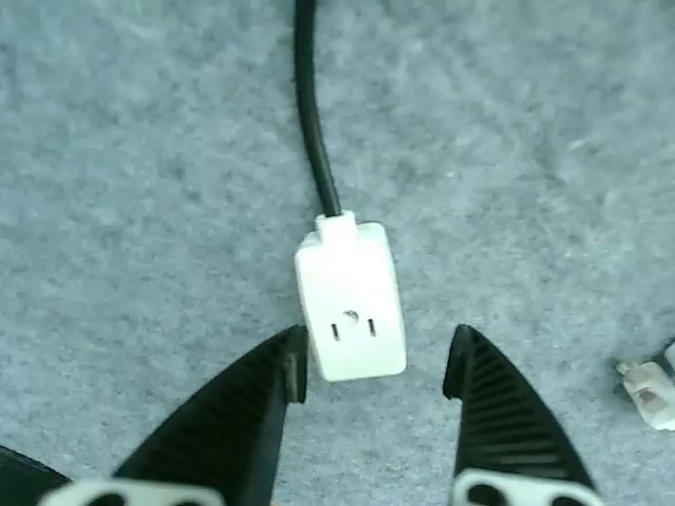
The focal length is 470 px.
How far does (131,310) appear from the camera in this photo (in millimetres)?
184

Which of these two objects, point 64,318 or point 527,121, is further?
point 64,318

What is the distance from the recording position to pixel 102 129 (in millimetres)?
146

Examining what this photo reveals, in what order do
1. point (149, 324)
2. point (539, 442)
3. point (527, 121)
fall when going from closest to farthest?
1. point (539, 442)
2. point (527, 121)
3. point (149, 324)

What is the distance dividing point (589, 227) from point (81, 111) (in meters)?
0.16

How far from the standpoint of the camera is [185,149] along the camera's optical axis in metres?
0.15

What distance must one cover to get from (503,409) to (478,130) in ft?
0.27

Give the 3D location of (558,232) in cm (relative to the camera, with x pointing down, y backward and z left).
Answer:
(-0.7, -15.6, -6.8)

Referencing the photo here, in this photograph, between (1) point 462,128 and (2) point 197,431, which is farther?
(1) point 462,128

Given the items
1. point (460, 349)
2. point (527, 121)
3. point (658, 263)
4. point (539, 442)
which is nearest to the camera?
point (539, 442)

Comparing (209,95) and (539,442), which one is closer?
(539,442)

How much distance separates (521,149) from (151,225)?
0.404 feet

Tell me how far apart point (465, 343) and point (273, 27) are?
9.7 centimetres

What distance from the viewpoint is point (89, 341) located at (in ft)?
0.64

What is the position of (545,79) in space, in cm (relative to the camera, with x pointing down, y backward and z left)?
(-4.8, -13.2, -5.4)

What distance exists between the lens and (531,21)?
125 mm

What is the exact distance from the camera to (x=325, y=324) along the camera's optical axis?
154 millimetres

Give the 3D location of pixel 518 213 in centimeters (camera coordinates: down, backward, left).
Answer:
(-1.3, -15.4, -5.4)

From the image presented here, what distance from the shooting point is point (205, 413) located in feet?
0.30

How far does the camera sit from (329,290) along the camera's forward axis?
5.84 inches

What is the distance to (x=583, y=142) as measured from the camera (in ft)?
0.46

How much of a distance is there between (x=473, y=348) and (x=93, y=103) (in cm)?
12.8

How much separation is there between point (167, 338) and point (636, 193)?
176mm
